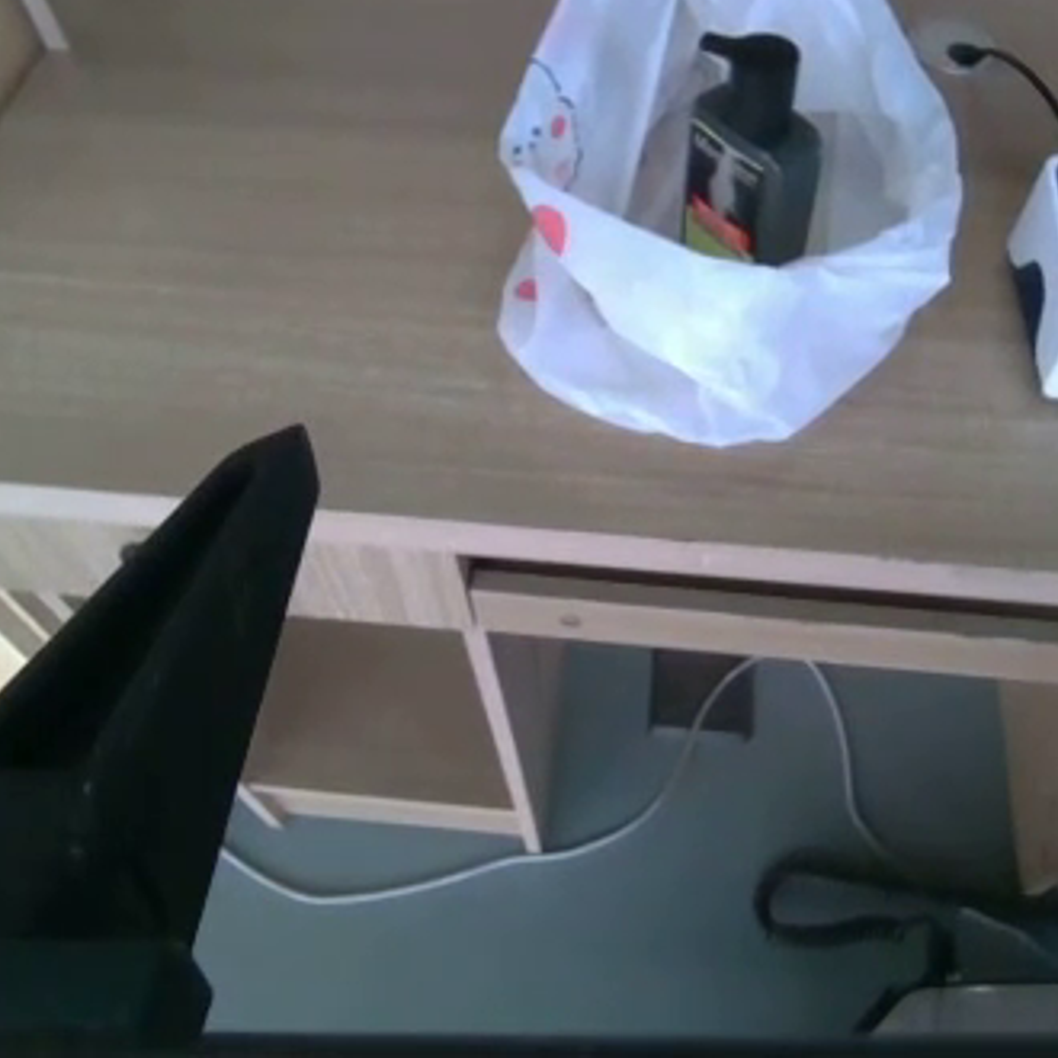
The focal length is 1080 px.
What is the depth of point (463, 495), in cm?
47.7
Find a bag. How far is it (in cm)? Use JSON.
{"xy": [697, 347], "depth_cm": 44.3}
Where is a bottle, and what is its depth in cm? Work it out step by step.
Location: (755, 155)
Edges: (689, 142), (817, 155)
Apparent size = sqrt((817 - 689)**2 + (155 - 142)**2) = 129 px
True size ~ 6.1 cm
Distance = focal length * true size / apparent size = 1080 * 6.1 / 129 = 51.1 cm
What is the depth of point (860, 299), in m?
0.457
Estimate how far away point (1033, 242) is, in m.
0.517
